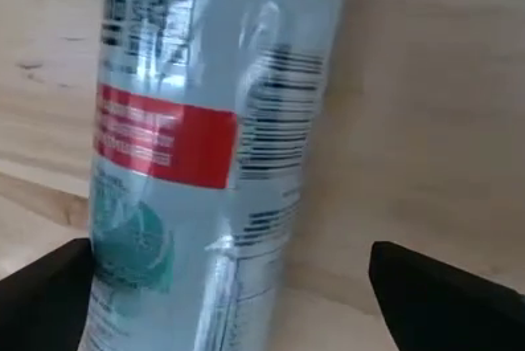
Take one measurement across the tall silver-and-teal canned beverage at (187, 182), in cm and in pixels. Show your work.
Physical size: about 5.1 cm
Opposite edges: (92, 177), (300, 190)
Apparent size = sqrt((300 - 92)^2 + (190 - 177)^2) = 208 px
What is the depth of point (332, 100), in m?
0.127
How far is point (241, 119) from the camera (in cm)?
9.0
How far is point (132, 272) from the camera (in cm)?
10.0
